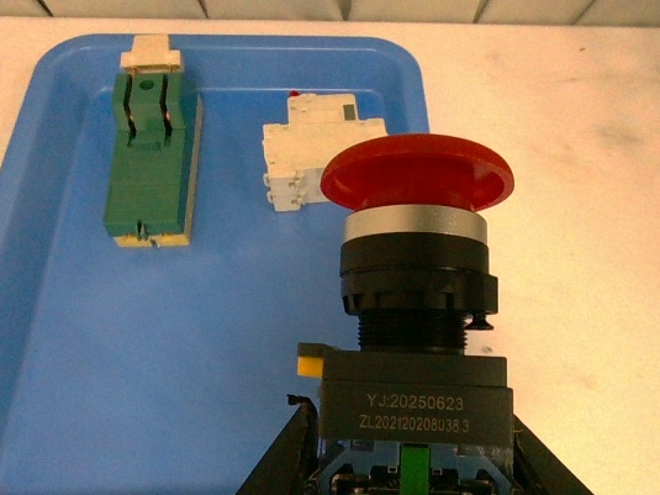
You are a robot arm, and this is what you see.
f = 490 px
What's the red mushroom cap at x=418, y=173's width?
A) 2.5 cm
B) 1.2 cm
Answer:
B) 1.2 cm
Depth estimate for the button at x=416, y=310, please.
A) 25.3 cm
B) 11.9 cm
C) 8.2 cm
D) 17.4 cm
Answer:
C) 8.2 cm
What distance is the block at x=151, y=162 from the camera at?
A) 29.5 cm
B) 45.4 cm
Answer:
A) 29.5 cm
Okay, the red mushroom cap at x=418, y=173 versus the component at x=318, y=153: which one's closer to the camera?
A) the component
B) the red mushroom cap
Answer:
B) the red mushroom cap
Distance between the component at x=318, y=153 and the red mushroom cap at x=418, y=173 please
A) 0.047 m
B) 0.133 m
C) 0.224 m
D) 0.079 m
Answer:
C) 0.224 m
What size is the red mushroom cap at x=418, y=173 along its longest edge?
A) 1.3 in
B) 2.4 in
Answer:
A) 1.3 in
